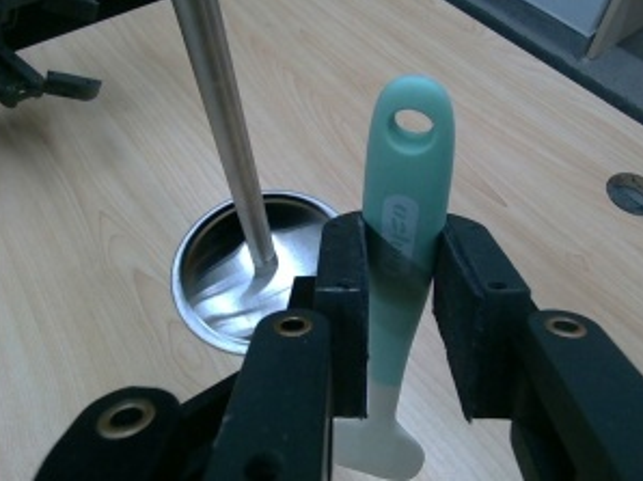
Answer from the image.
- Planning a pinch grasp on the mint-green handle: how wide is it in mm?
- approximately 15 mm
